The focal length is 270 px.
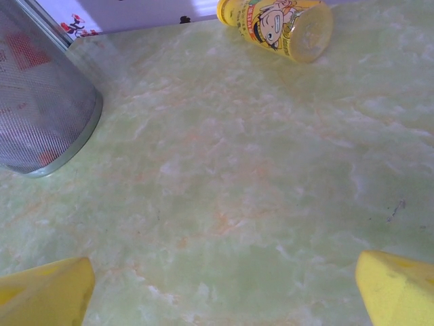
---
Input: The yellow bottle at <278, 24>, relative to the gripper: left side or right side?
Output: right
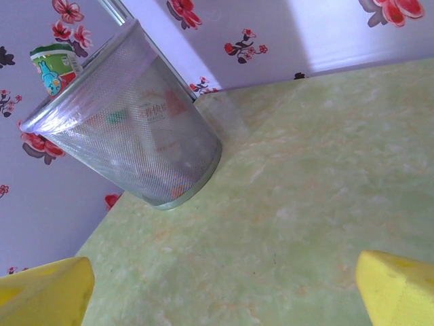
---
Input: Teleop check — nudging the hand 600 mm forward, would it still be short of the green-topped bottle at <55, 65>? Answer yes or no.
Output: no
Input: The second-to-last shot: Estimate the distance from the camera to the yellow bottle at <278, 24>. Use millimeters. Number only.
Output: 308
